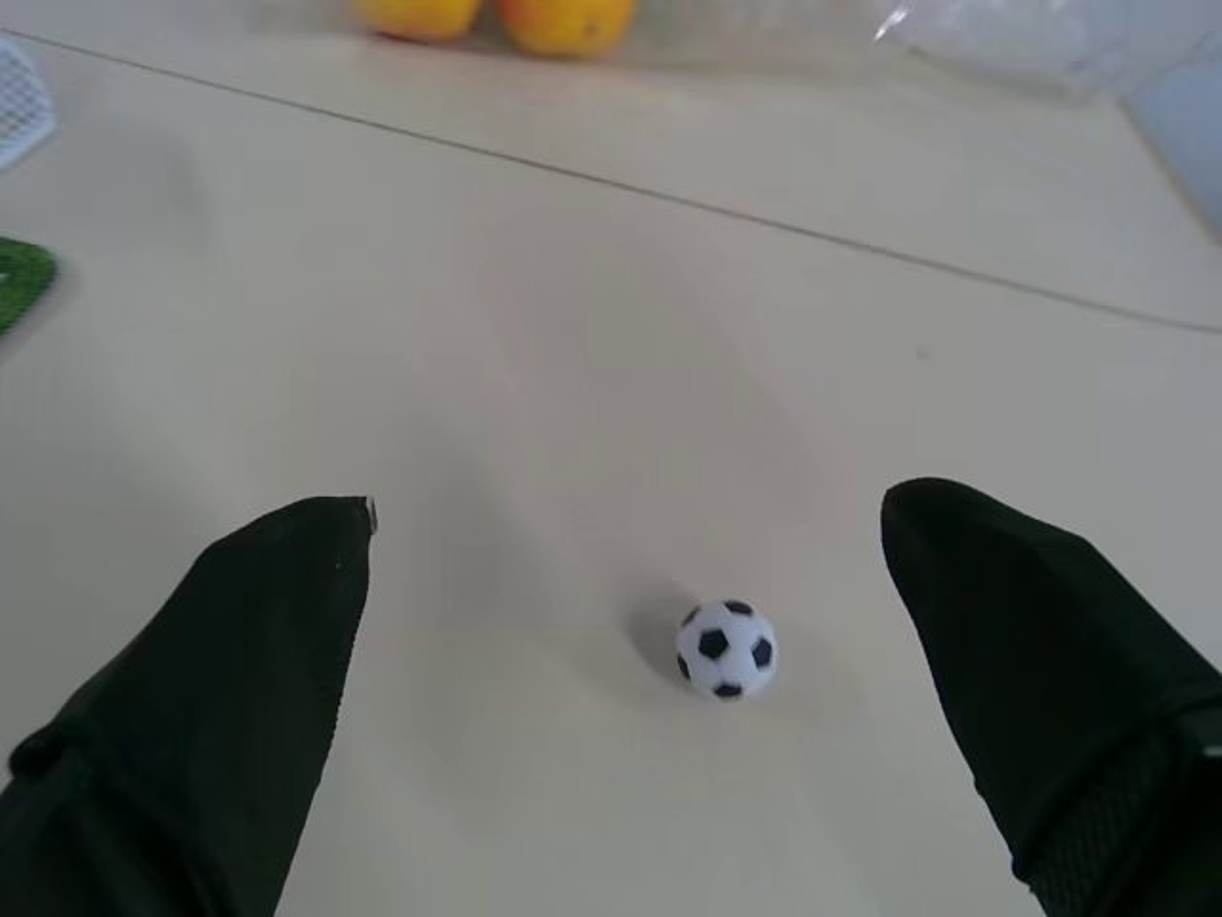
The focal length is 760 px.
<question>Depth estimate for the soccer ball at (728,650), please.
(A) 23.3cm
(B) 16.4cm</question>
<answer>B</answer>
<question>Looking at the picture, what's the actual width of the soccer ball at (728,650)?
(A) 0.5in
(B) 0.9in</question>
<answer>B</answer>
